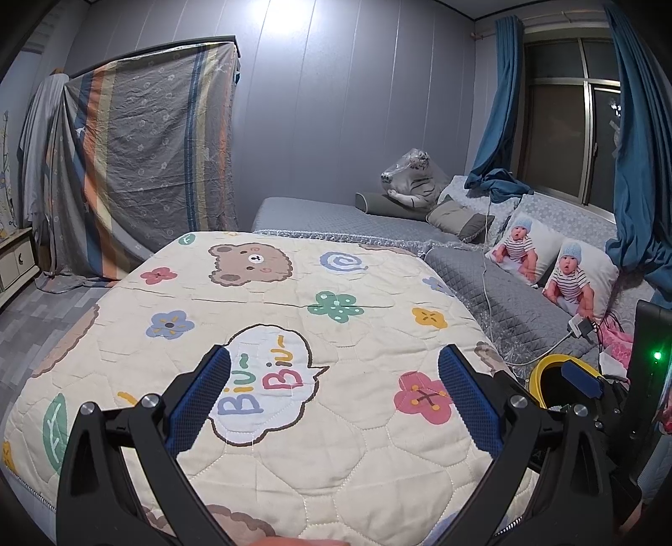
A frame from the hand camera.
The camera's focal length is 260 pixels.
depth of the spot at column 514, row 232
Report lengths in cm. 126.5 cm from the camera.
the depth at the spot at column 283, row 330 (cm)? It's 37.4 cm away.
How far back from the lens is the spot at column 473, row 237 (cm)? The spot at column 473, row 237 sits about 164.3 cm away.
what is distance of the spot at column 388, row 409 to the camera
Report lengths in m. Around 0.254 m.
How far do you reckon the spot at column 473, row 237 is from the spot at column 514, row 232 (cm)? That's roughly 38.9 cm.
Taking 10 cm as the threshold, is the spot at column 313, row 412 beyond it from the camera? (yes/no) yes
